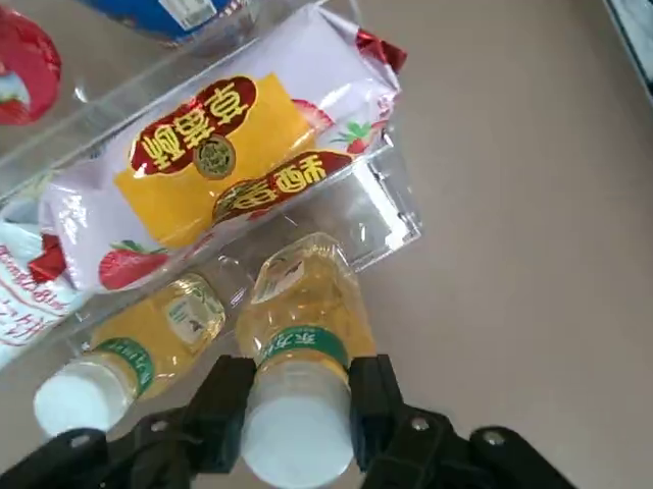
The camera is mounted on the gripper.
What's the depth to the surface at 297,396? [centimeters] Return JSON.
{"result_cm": 11.4}

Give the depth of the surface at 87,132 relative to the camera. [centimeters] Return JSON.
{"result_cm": 18.3}

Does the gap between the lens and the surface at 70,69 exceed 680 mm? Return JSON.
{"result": false}

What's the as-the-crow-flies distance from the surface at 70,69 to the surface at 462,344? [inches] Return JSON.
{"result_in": 16.3}

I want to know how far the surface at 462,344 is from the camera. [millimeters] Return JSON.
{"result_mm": 362}

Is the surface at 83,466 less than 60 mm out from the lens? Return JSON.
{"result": false}

